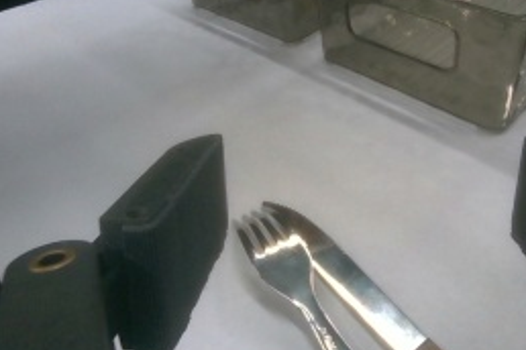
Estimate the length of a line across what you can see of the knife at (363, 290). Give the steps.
True span: about 1.4 cm
Endpoints: (349, 304), (373, 281)
Span in pixels = sqrt((373 - 349)^2 + (304 - 281)^2) = 33 px
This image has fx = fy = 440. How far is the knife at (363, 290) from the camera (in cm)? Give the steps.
Depth = focal length * true span / span in pixels = 440 * 1.4 / 33 = 18.7 cm
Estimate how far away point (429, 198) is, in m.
0.23
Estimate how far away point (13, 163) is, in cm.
28.0
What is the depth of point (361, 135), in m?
0.28
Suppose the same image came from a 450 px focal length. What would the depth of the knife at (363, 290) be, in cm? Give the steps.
Depth = focal length * true span / span in pixels = 450 * 1.4 / 33 = 19.1 cm
